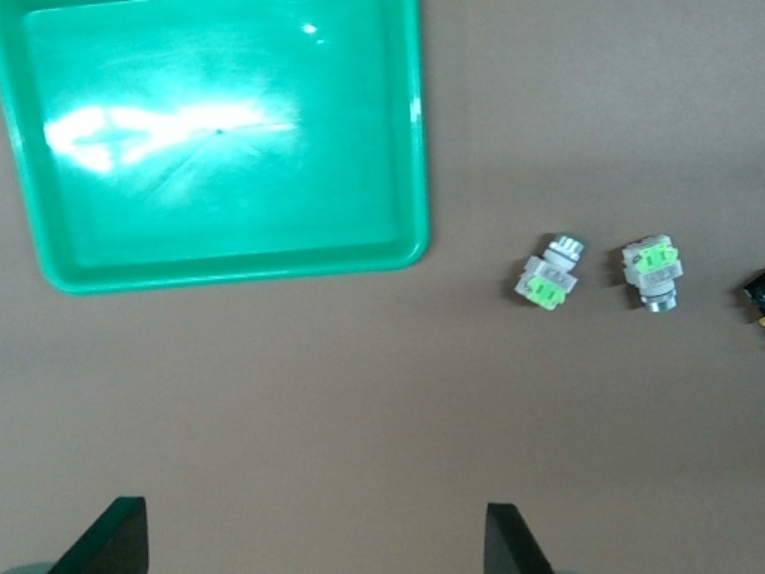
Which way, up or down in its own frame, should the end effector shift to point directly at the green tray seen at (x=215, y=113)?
up
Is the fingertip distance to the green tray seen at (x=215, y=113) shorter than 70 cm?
yep
